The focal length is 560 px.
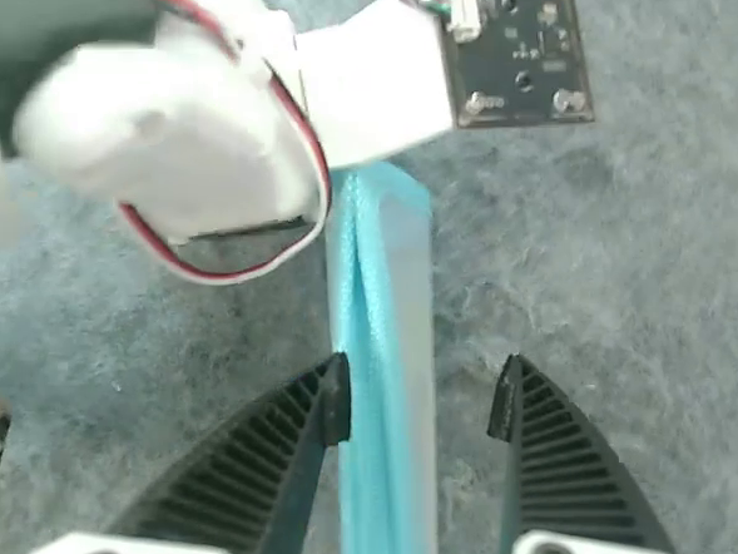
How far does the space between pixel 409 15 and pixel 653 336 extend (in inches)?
7.99

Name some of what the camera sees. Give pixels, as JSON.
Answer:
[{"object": "teal pouch", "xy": [379, 296]}]

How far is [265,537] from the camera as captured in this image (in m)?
0.08

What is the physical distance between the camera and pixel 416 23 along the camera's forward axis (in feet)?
0.41

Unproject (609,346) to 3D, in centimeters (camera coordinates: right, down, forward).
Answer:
(11.2, 3.2, 25.9)

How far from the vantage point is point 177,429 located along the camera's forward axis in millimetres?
242

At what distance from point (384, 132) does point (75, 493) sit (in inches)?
7.96

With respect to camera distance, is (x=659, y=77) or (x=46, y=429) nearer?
(x=46, y=429)

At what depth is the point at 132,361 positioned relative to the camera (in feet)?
0.79

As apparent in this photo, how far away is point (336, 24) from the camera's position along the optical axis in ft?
0.84

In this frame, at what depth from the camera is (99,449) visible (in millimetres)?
238

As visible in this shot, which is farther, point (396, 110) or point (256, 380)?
point (256, 380)

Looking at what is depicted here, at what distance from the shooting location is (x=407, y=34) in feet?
0.42

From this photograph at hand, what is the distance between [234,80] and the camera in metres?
0.12

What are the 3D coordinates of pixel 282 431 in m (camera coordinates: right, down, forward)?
(-0.016, 0.029, 0.107)

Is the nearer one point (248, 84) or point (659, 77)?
point (248, 84)

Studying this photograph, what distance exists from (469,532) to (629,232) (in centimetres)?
15.6

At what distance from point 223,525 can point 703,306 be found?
258 mm
